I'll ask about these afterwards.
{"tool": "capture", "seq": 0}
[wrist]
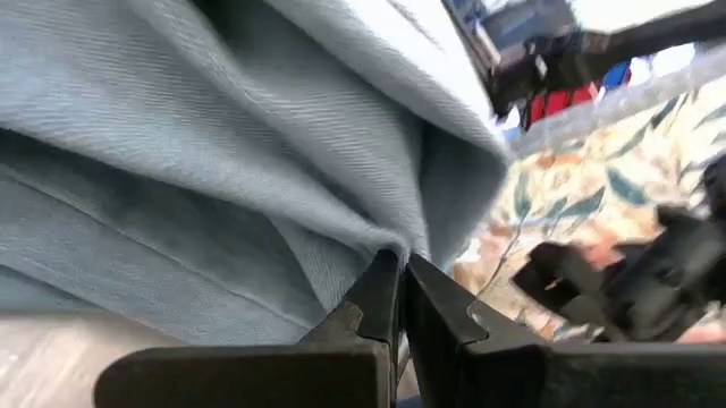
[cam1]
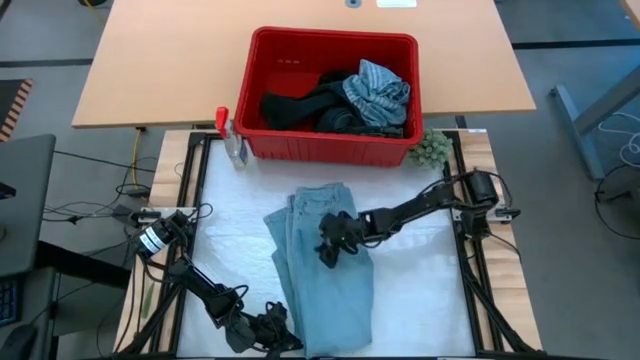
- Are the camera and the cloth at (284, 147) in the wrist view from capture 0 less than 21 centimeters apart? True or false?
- True
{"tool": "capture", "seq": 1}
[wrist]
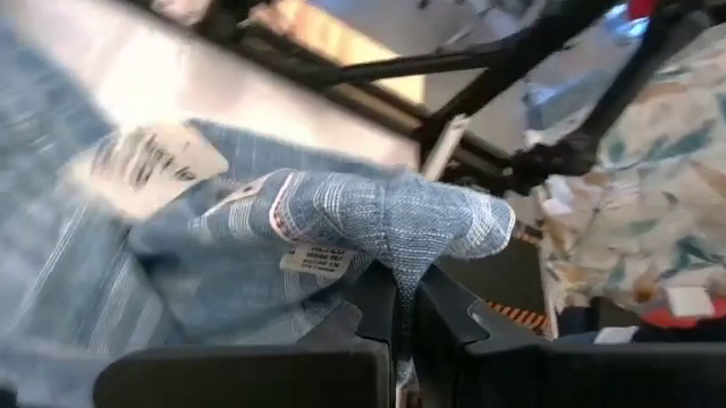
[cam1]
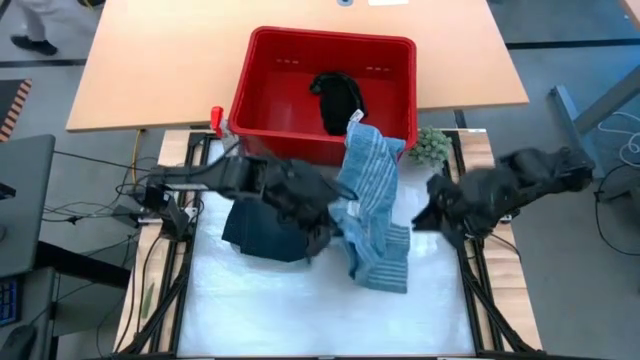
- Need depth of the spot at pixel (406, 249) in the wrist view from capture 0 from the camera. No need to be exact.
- 11 centimeters
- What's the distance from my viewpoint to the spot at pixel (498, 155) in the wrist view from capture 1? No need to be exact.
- 79 centimeters
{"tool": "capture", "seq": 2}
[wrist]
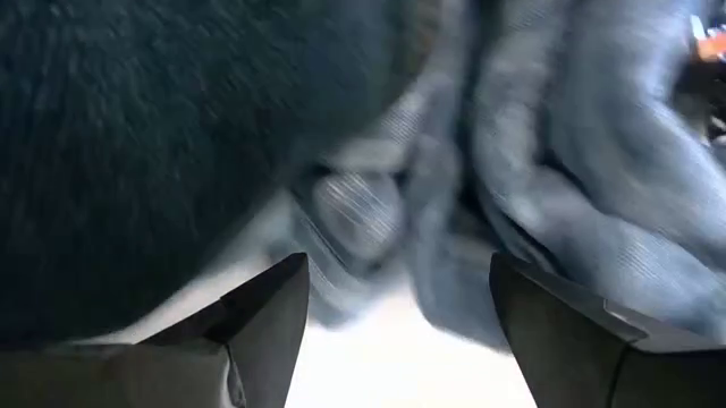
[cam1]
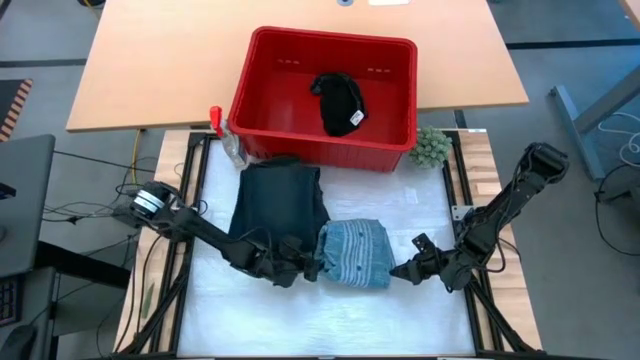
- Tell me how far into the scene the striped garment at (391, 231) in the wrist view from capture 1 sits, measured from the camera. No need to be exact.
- 9 centimeters
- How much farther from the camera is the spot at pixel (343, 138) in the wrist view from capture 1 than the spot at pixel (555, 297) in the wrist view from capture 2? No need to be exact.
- 53 centimeters
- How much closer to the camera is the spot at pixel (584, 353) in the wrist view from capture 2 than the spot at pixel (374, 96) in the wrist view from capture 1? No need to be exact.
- 58 centimeters
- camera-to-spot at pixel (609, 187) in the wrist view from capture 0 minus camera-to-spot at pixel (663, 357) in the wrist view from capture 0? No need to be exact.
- 191 centimeters
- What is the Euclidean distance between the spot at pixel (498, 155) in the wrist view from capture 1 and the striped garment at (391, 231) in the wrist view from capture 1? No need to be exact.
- 76 centimeters
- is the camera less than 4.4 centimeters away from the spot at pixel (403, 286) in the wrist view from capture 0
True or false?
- False
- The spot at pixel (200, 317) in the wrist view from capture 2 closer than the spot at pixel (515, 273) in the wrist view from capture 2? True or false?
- True
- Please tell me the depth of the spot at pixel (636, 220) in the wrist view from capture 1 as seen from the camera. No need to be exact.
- 229 centimeters
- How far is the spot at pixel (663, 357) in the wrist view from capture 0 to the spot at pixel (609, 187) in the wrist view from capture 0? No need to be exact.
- 229 centimeters
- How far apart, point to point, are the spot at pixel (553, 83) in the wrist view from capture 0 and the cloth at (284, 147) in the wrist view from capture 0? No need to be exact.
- 60 centimeters
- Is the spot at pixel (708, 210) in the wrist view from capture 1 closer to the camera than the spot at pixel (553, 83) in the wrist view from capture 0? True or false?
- False
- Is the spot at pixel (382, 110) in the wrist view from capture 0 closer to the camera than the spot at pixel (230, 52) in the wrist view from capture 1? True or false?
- True
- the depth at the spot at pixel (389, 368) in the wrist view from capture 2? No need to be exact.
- 17 centimeters
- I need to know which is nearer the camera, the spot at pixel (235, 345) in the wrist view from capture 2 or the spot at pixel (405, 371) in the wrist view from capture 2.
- The spot at pixel (235, 345) in the wrist view from capture 2
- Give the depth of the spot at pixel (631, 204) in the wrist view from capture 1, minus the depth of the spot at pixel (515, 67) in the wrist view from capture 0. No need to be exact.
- 177 centimeters
